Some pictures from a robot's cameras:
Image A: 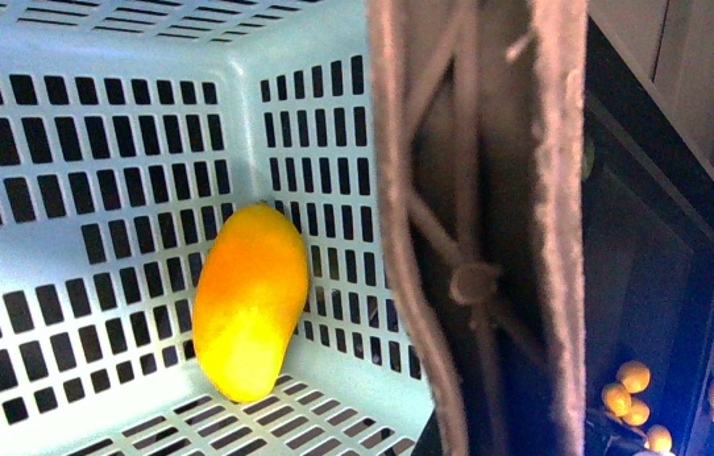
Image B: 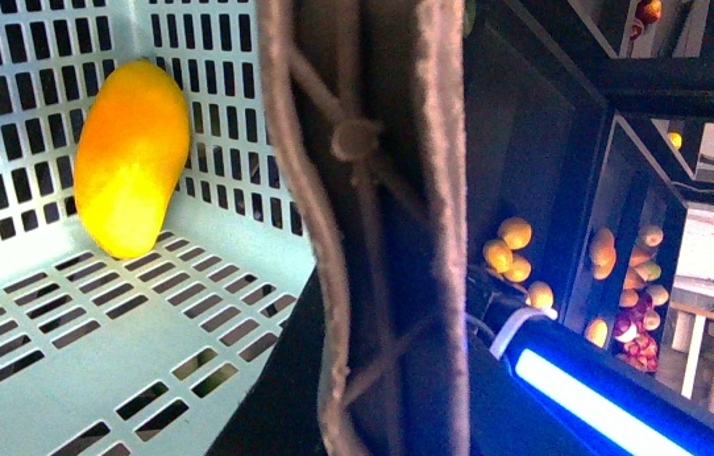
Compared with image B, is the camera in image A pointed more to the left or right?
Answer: left
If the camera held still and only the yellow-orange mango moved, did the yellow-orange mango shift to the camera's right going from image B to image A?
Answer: yes
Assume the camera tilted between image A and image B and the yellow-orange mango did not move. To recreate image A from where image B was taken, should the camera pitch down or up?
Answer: up
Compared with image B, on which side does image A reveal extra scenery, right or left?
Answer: left
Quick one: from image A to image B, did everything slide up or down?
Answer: up
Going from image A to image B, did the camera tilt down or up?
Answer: down
